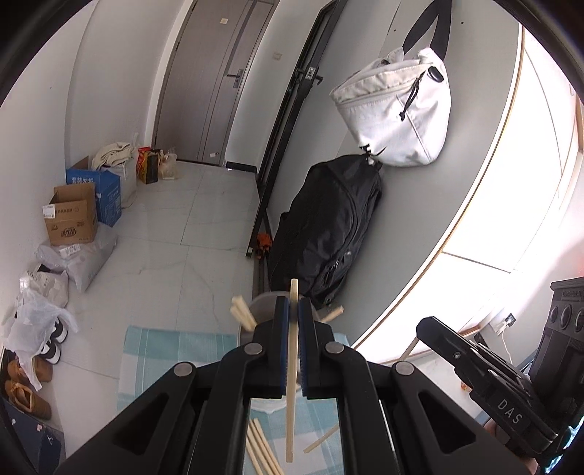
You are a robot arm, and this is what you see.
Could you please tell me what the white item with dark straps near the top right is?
It is a white bag with dark straps.

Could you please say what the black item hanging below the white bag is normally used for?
Carrying belongings

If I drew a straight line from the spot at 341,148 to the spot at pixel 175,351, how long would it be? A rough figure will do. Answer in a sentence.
The distance separating the spot at 341,148 and the spot at pixel 175,351 is roughly 0.76 metres.

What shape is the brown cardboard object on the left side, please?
Box-shaped

